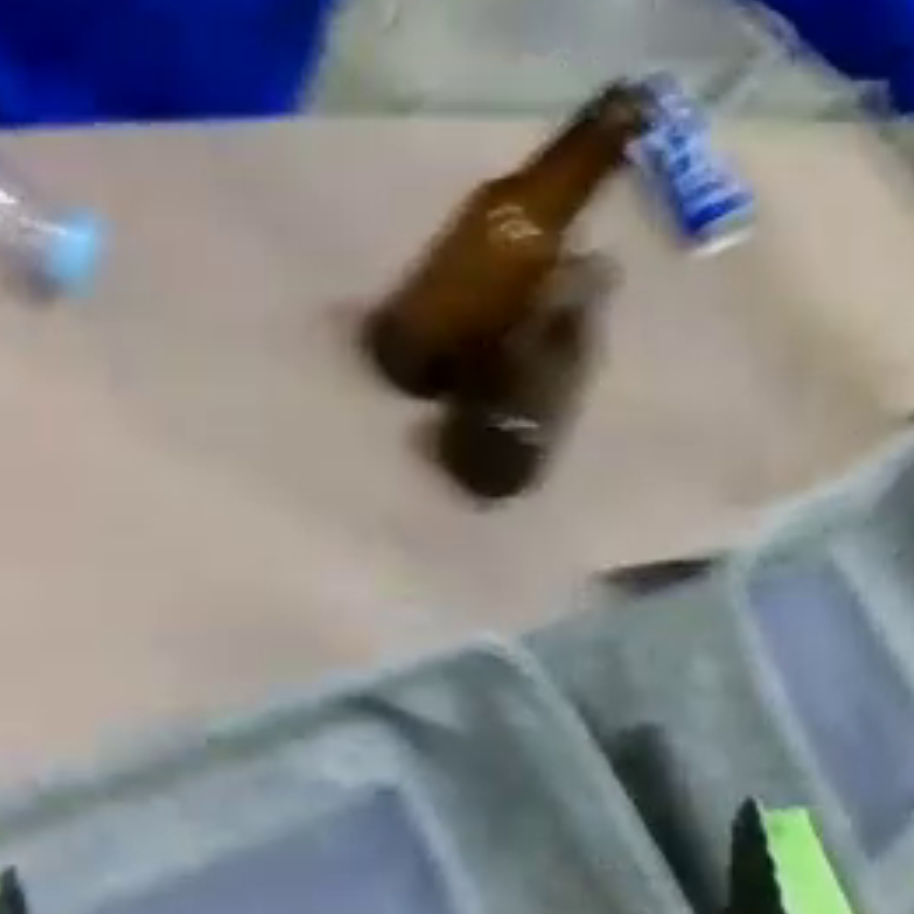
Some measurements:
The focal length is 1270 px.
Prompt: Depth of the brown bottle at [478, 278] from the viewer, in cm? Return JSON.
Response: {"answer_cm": 56.3}

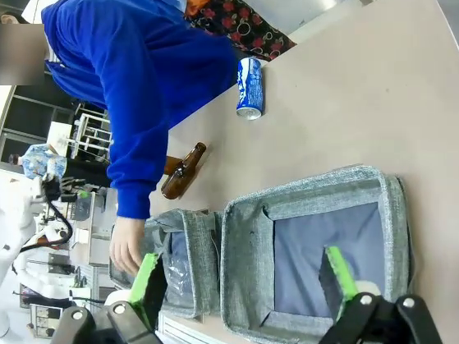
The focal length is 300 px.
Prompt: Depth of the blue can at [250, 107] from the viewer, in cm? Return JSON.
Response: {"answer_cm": 58.0}

